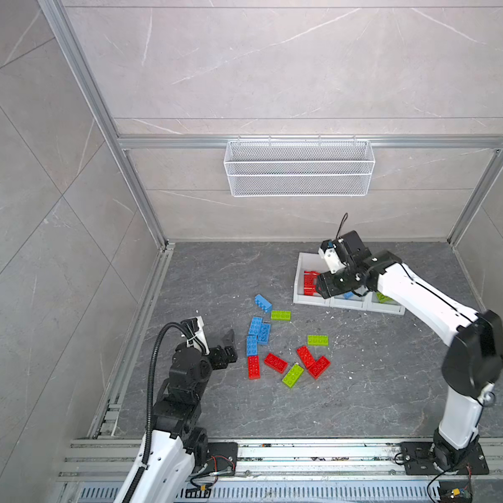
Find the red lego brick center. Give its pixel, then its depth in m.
(304, 353), 0.911 m
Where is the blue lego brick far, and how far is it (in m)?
(265, 304), 1.011 m
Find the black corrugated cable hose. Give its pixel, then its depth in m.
(177, 324), 0.626 m
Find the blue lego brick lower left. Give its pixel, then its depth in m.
(252, 339), 0.939 m
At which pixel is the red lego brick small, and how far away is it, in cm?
(277, 364), 89.1 cm
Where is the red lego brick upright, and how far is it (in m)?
(254, 363), 0.894 m
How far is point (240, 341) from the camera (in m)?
0.956
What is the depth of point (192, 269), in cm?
114.5
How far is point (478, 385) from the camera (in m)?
0.491
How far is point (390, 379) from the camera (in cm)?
88.2
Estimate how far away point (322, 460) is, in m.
0.764
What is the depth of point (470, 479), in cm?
72.5
